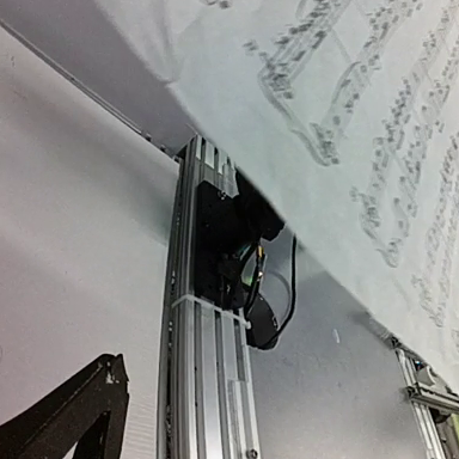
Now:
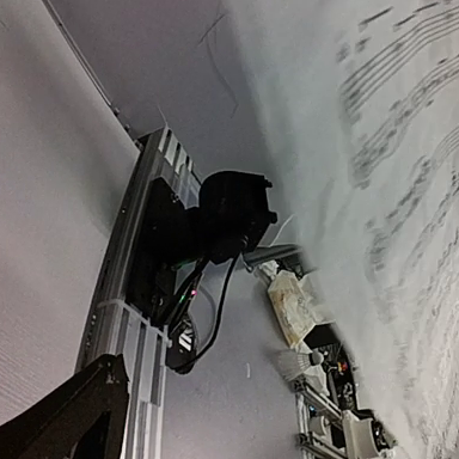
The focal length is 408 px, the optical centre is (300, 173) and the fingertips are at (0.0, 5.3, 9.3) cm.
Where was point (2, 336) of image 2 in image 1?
[87, 349]
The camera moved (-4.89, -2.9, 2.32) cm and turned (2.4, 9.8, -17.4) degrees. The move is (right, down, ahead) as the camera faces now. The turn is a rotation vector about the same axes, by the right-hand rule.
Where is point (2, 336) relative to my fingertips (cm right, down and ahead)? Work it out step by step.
Match in image 1: (87, 349)
Lens distortion: too large to triangulate
Estimated depth ≈ 23.0 cm
Right of the camera ≈ -22.1 cm
Down from the camera ≈ 12.1 cm
Offset = (right, down, depth) - fingertips = (-22.1, 12.1, 23.0) - (0.0, 5.3, 9.3) = (-22.1, 6.8, 13.7) cm
Is that point where the fingertips would close? no
